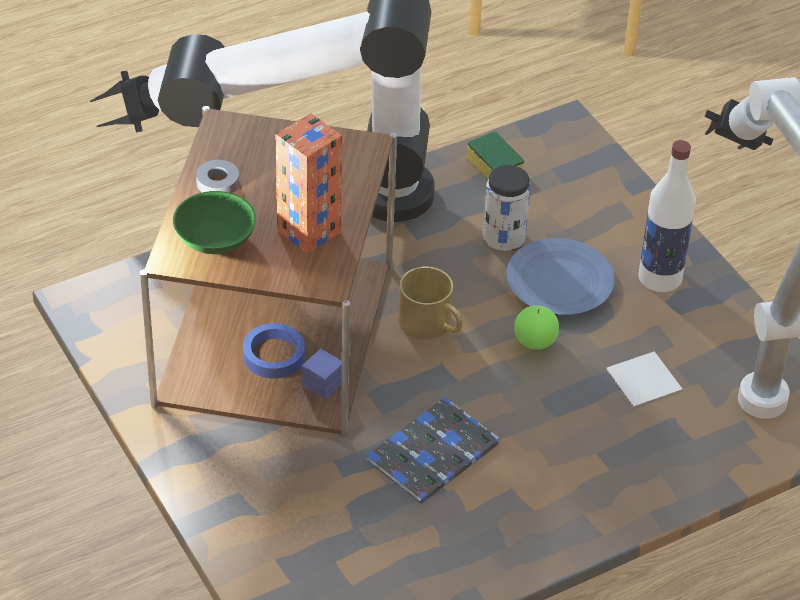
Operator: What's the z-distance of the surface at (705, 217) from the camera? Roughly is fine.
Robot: 4.8 m
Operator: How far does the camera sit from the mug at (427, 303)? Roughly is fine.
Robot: 3.5 m
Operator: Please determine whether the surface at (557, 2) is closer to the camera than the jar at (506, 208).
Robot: no
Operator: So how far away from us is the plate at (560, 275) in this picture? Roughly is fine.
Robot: 3.7 m
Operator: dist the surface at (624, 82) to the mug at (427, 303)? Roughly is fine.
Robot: 1.7 m
